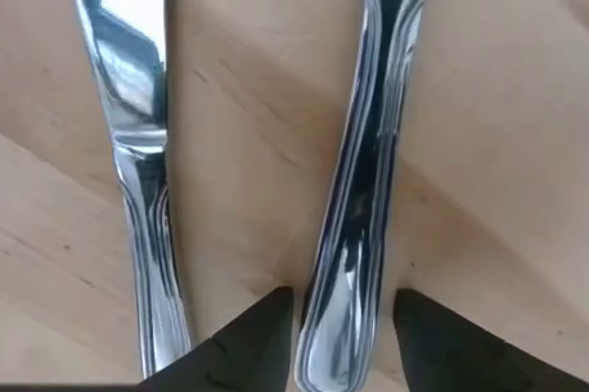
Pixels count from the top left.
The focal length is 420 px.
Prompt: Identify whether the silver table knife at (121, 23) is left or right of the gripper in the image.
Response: Left.

